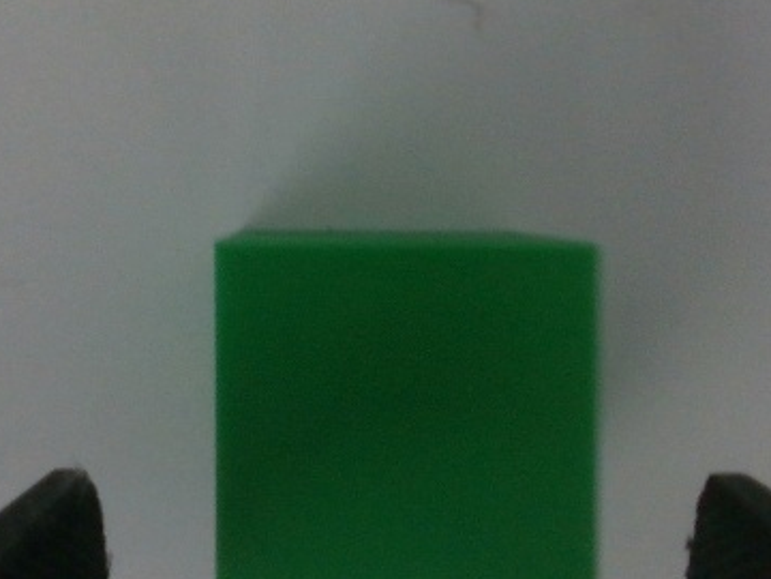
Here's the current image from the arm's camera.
<question>what's the in-plane offset to the green cube @ (407, 429) from the tool tip's line</question>
<answer>0.002 m right / 0.004 m up</answer>
<question>Along the line the hand is pointing, how far ahead of the fingertips does the green cube @ (407, 429) lie?</question>
<answer>~0.020 m</answer>
